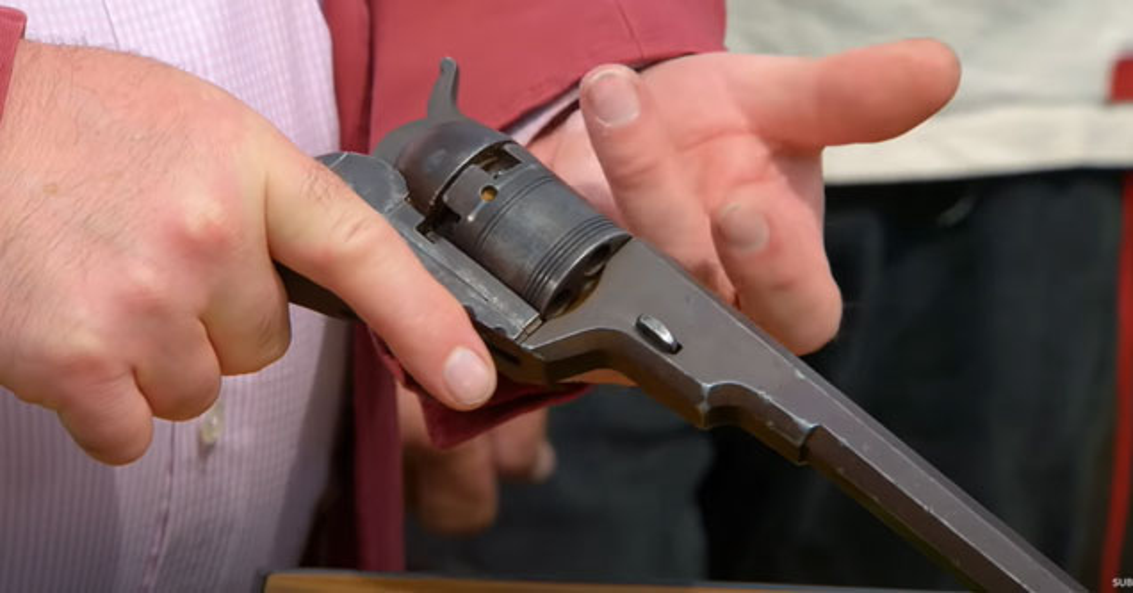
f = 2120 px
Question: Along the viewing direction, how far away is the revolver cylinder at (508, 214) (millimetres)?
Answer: 531 mm

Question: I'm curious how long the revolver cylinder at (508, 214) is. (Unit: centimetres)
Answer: 5.8 cm

